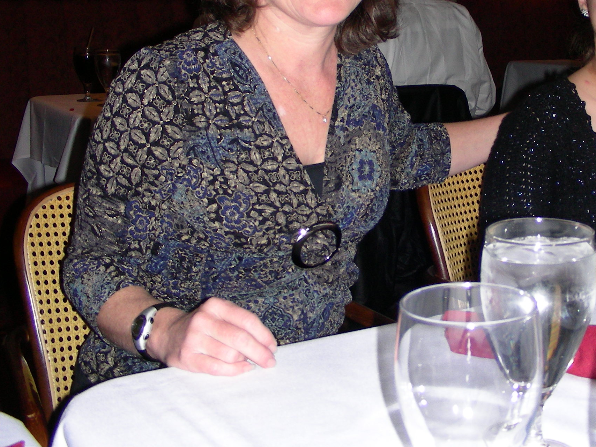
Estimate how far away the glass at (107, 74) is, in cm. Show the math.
Endpoints: (106, 49), (106, 93)
Physical size ≈ 13.4 cm
Size in pixels = 93 - 49 = 44 px
Focal length ≈ 1080 px
Depth = focal length * physical size / size in pixels = 1080 * 13.4 / 44 = 328.9 cm
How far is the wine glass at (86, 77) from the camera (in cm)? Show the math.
Endpoints: (81, 50), (91, 100)
Physical size ≈ 16.2 cm
Size in pixels = sqrt((91 - 81)^2 + (100 - 50)^2) = 51 px
Depth = focal length * physical size / size in pixels = 1080 * 16.2 / 51 = 343.1 cm
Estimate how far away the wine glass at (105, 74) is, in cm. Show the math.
Endpoints: (106, 49), (106, 93)
Physical size ≈ 13.3 cm
Size in pixels = 93 - 49 = 44 px
Depth = focal length * physical size / size in pixels = 1080 * 13.3 / 44 = 326.5 cm
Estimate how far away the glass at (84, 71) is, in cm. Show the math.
Endpoints: (81, 50), (91, 100)
Physical size ≈ 16.2 cm
Size in pixels = sqrt((91 - 81)^2 + (100 - 50)^2) = 51 px
Depth = focal length * physical size / size in pixels = 1080 * 16.2 / 51 = 343.1 cm
